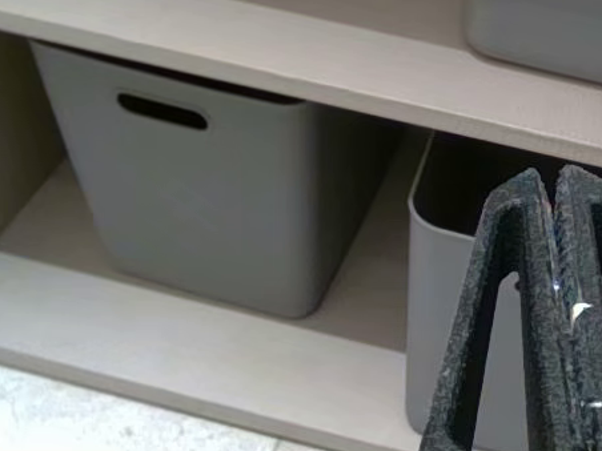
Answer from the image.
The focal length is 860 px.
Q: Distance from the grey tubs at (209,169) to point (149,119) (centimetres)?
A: 6.5
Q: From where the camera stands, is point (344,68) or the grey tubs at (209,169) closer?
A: point (344,68)
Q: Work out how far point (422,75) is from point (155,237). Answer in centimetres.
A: 41.3
